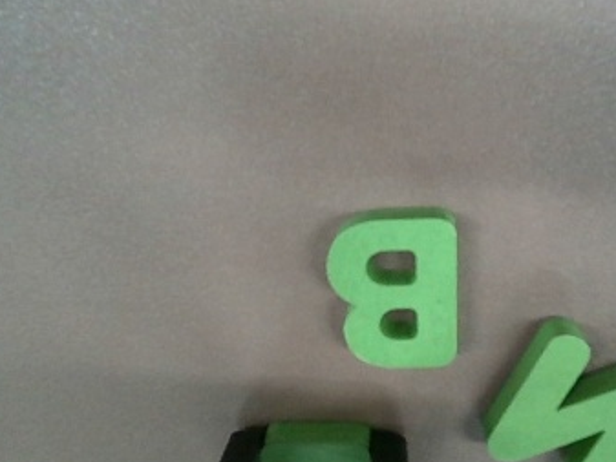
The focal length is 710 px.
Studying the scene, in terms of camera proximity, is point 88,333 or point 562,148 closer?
point 562,148

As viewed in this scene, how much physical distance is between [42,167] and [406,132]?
7.3cm

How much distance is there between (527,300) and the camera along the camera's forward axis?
14.2 centimetres

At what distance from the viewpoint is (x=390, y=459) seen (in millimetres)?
146

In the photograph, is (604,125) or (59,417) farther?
(59,417)

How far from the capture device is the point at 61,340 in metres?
0.157

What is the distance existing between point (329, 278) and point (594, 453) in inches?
2.60

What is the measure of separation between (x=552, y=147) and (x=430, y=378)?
0.180 feet

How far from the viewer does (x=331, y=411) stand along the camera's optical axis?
0.508 feet

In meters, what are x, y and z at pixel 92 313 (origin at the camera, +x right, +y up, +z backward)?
(-0.046, -0.018, -0.154)

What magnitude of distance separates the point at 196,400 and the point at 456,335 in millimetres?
60

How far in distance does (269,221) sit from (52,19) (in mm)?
56

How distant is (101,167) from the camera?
14.4 cm

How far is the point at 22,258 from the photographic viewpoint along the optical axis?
15.2 centimetres

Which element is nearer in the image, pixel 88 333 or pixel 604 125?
pixel 604 125

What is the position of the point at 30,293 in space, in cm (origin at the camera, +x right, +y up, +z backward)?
(-5.9, -1.3, -15.4)

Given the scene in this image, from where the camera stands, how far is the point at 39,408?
0.534 feet

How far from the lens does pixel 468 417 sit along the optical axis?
0.498ft

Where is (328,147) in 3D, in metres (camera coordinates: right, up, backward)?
(0.004, 0.016, -0.138)

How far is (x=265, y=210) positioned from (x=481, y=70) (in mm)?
50

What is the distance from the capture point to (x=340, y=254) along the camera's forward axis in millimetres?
136
